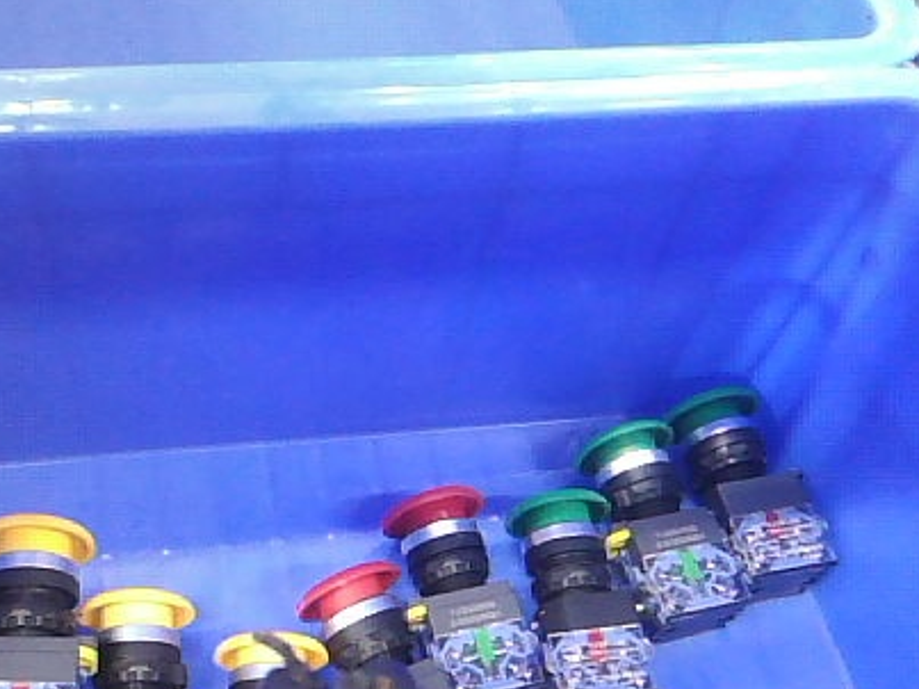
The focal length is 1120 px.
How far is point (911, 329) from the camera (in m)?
0.36
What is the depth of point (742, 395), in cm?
42.6
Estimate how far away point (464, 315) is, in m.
0.39
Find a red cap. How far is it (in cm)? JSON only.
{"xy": [448, 503], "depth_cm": 39.3}
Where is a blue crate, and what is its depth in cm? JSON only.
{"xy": [204, 336], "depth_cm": 37.5}
